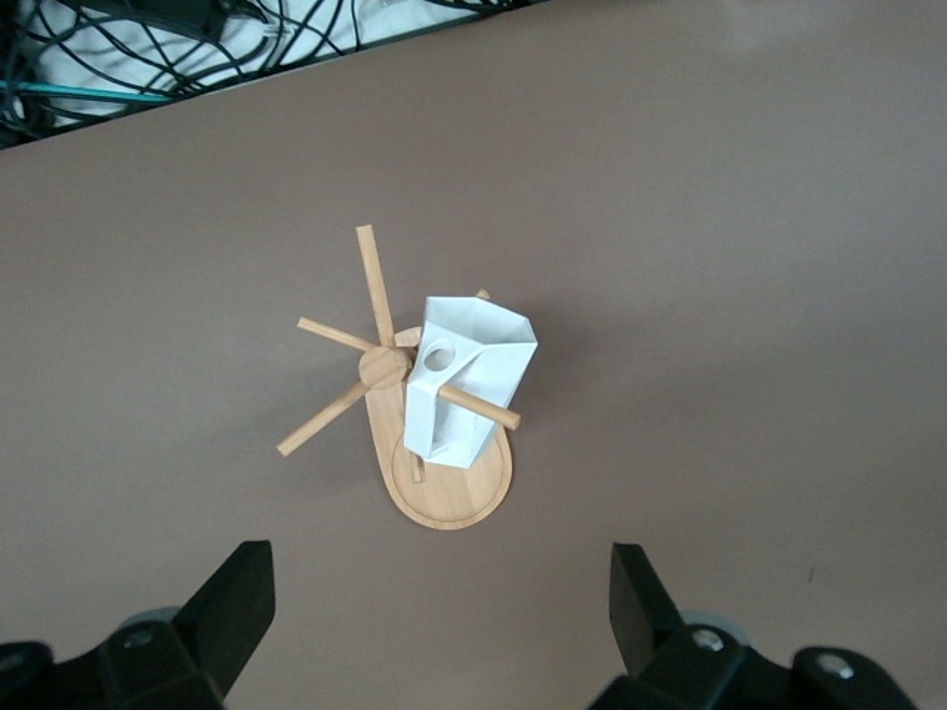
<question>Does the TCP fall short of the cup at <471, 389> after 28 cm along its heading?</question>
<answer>no</answer>
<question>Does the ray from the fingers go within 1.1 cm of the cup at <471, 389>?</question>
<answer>no</answer>
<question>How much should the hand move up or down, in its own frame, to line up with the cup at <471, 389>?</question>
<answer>2.6 cm up</answer>
